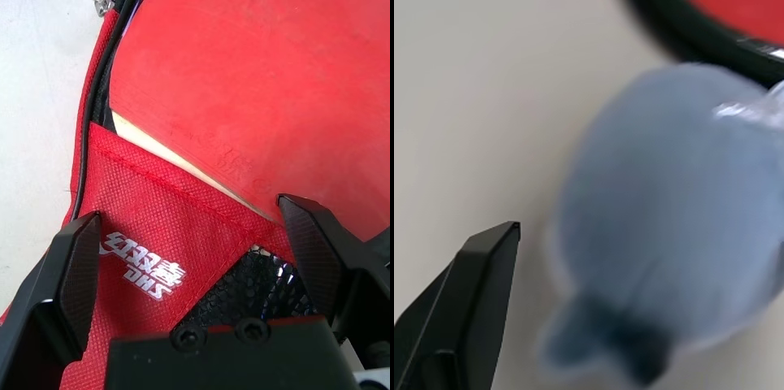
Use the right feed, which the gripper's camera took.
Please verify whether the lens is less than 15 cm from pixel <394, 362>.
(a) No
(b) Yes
(b)

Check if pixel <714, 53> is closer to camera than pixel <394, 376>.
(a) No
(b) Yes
(a)

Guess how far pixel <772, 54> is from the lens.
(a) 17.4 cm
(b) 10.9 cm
(a)

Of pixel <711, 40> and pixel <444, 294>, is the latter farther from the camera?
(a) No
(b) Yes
(a)

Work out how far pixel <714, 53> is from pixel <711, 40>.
0.5 cm.

